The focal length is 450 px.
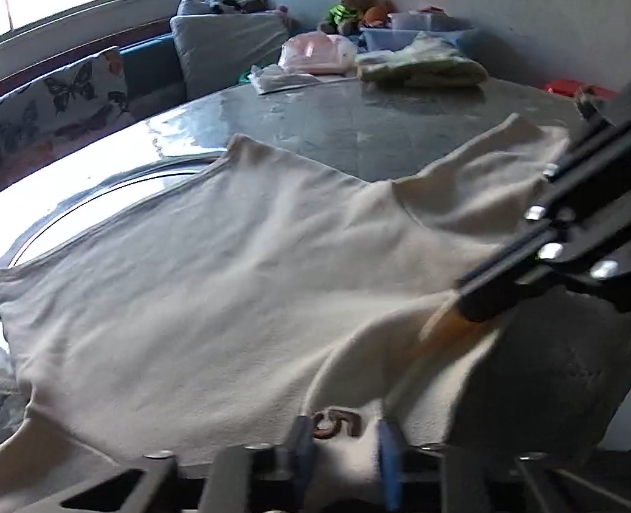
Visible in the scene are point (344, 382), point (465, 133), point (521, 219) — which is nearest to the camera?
point (344, 382)

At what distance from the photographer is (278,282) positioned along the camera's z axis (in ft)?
0.85

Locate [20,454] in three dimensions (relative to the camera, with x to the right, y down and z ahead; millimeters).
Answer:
(-142, 87, 164)

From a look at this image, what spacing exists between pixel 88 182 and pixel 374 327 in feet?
1.42

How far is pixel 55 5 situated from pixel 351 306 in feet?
9.51

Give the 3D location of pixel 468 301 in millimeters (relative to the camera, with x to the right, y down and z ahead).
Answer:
(61, 17, 172)

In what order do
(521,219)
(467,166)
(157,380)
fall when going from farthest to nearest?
(467,166), (521,219), (157,380)

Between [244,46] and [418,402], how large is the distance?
2.14 metres

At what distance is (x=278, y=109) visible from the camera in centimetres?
57.8

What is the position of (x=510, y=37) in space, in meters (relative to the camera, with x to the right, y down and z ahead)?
(0.765, -0.921, 1.560)

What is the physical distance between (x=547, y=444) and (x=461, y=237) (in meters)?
0.14

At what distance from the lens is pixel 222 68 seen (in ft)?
6.31

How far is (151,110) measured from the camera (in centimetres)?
187.1

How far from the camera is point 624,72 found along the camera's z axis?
1273 mm

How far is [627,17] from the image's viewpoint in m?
1.17

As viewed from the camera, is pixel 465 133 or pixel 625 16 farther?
pixel 625 16

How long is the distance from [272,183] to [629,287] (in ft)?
1.00

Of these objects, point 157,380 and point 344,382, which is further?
point 157,380

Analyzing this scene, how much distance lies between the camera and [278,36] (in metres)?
2.08

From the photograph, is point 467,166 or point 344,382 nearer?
point 344,382

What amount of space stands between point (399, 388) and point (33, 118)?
1869 mm

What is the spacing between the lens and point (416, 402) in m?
0.16

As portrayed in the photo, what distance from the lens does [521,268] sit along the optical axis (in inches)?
6.24
